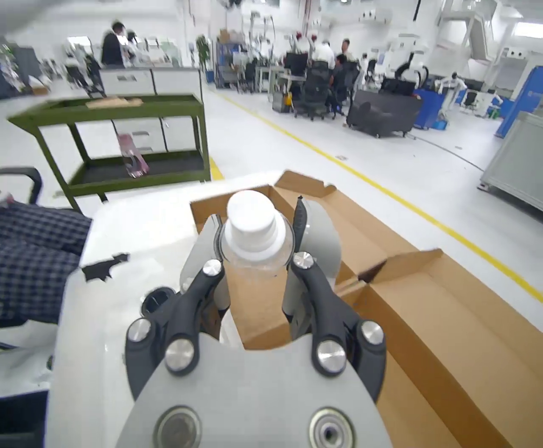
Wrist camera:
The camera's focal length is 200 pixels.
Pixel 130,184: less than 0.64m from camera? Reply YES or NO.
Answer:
NO
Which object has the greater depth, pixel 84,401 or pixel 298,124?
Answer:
Looks like pixel 298,124.
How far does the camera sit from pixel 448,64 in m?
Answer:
Its depth is about 3.49m.
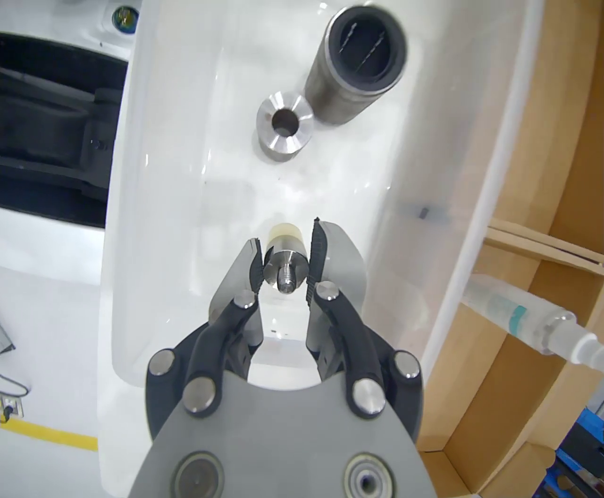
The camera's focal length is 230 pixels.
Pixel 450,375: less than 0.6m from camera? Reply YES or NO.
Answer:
YES
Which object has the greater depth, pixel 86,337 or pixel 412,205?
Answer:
Looks like pixel 86,337.
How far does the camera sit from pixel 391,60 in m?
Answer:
Its depth is about 0.13m.
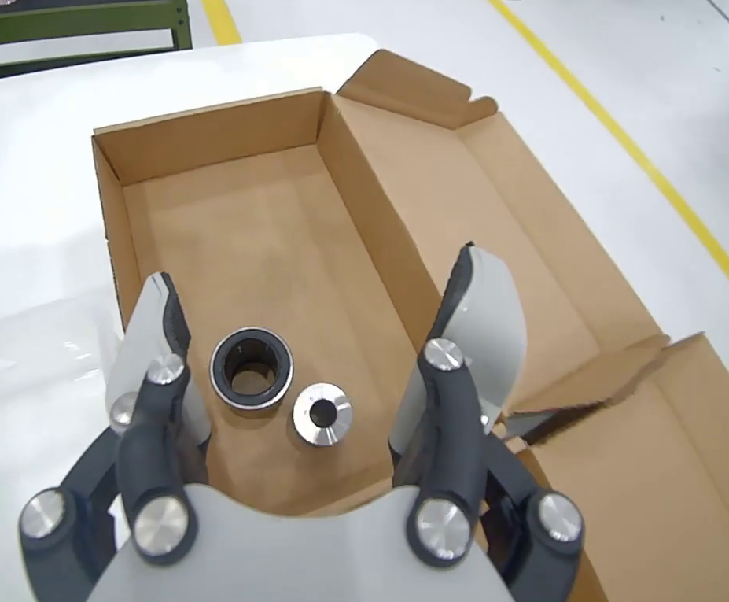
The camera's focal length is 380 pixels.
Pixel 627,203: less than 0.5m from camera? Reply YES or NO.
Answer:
NO
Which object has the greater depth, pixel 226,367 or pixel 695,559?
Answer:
Looks like pixel 695,559.
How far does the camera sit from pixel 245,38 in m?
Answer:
Its depth is about 1.27m.
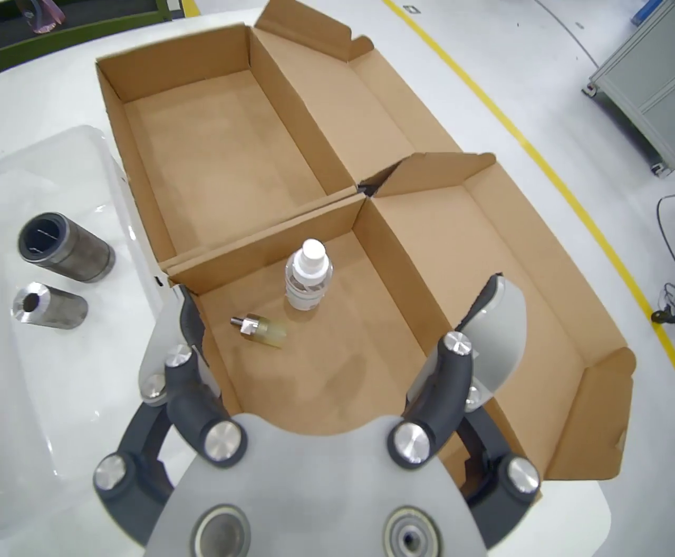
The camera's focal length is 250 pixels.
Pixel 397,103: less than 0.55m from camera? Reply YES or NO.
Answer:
YES
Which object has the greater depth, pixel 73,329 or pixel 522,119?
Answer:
Looks like pixel 522,119.
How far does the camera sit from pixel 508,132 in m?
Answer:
Its depth is about 1.30m.
